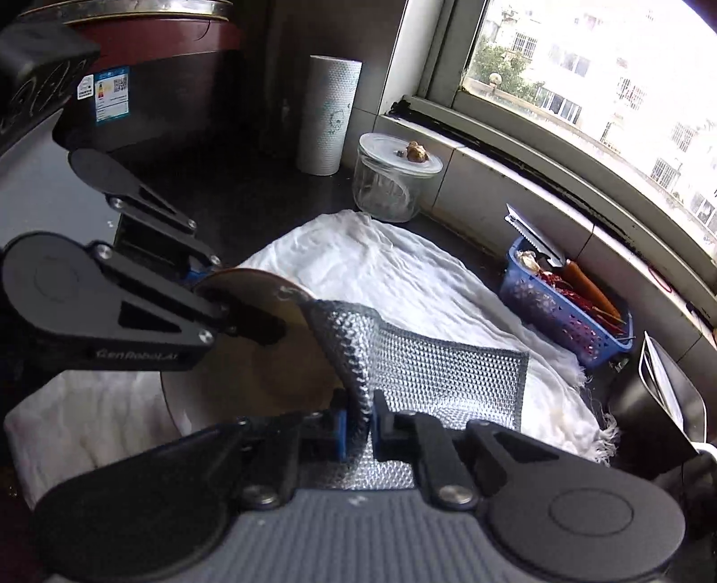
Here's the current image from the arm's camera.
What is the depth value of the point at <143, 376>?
I'd say 19.4 centimeters.
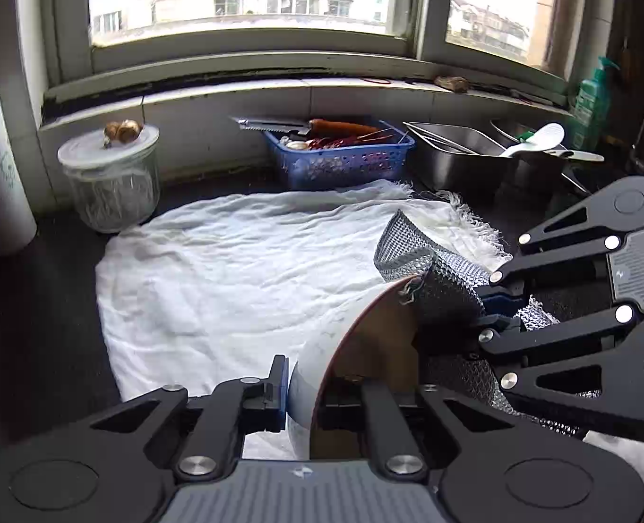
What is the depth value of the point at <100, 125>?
I'd say 31.2 centimeters.
